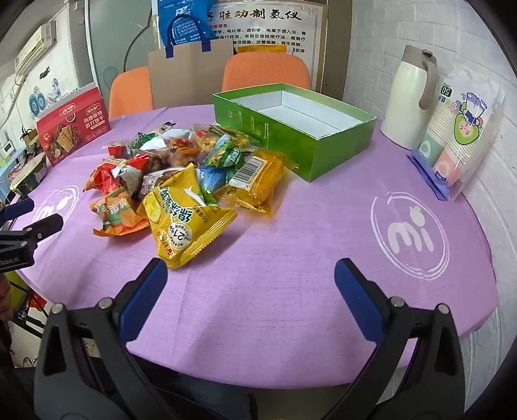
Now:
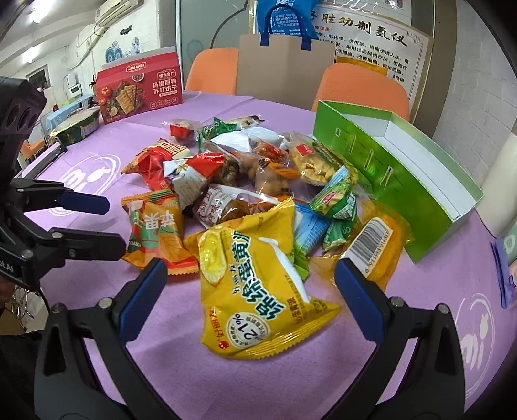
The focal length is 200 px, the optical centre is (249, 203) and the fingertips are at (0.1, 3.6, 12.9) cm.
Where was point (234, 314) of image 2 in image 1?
[169, 227]
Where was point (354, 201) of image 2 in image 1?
[238, 153]
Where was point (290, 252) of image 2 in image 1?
[198, 193]
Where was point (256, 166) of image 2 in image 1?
[170, 154]
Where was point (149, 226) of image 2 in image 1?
[113, 211]
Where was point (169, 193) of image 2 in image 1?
[120, 189]
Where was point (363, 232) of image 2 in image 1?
[243, 167]
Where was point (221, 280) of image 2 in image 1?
[160, 217]
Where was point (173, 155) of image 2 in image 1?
[116, 165]
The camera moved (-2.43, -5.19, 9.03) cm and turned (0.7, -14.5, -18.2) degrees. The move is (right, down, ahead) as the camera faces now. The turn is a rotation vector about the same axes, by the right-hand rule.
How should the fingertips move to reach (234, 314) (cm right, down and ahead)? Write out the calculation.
In image 1: (169, 227)
Lens distortion: too large to triangulate
Depth by eye ~ 9.4 cm
Right of the camera ~ -0.8 cm
Down from the camera ~ 6.0 cm
Offset = (right, down, depth) - fingertips = (-0.8, 6.0, 9.4) - (0.1, 3.6, 12.9) = (-0.9, 2.4, -3.5) cm
If I closed now, would that point be between the fingertips? maybe
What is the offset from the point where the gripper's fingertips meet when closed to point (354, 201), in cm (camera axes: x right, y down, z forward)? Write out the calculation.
In image 1: (238, 153)
Lens distortion: too large to triangulate
Depth by eye ~ 15.9 cm
Right of the camera ~ 9.3 cm
Down from the camera ~ -0.1 cm
Offset = (right, down, depth) - fingertips = (9.3, -0.1, 15.9) - (0.1, 3.6, 12.9) = (9.2, -3.7, 3.0) cm
If I closed now, would that point be between the fingertips? no
